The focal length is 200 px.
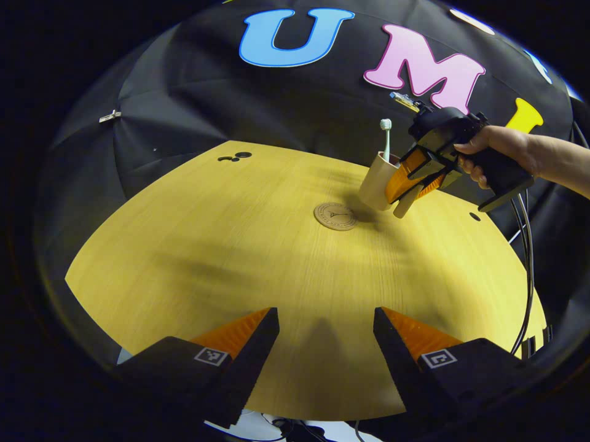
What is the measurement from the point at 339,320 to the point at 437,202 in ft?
1.73

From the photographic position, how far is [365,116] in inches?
19.10

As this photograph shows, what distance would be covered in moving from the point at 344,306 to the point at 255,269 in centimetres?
13.0

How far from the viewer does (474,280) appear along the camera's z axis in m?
0.26

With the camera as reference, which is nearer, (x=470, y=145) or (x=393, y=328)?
(x=393, y=328)

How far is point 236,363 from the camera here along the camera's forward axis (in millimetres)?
72

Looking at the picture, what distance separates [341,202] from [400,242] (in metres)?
0.16

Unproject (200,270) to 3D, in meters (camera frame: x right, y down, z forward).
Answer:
(-0.133, 0.074, 0.241)

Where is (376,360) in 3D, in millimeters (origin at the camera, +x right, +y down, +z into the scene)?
(86, 185, 159)

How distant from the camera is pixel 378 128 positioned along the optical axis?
0.51 m

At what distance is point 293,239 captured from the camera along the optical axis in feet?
1.03

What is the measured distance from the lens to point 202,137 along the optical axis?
598mm

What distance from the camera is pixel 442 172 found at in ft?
0.78

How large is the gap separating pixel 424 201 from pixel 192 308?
60.6 cm

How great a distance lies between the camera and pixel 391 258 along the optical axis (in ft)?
0.99

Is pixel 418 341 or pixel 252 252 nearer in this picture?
pixel 418 341

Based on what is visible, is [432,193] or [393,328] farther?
[432,193]

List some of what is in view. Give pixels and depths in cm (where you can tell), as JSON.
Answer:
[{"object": "round yellow wooden table", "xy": [231, 257], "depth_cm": 26.8}, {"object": "toothbrush", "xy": [387, 151]}, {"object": "round wooden coaster", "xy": [335, 217], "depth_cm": 37.5}, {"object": "cup", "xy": [375, 184], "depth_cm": 32.7}]
